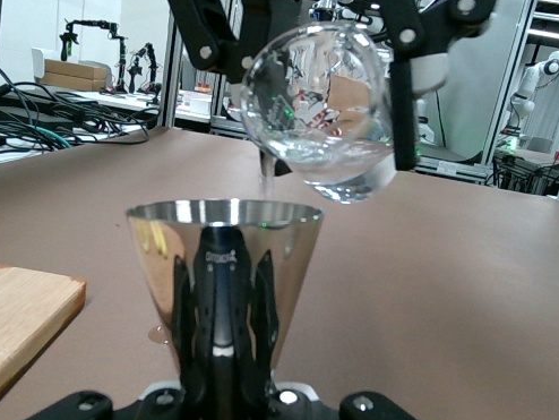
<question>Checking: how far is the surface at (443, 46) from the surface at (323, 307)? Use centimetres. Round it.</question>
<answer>24</answer>
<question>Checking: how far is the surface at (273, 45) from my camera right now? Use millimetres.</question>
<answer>184</answer>
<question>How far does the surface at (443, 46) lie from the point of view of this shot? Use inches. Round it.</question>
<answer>7</answer>
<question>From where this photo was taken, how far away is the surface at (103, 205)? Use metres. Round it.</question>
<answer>0.52</answer>
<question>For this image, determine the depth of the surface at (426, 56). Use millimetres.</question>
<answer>183</answer>
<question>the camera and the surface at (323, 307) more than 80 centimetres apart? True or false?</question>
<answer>False</answer>
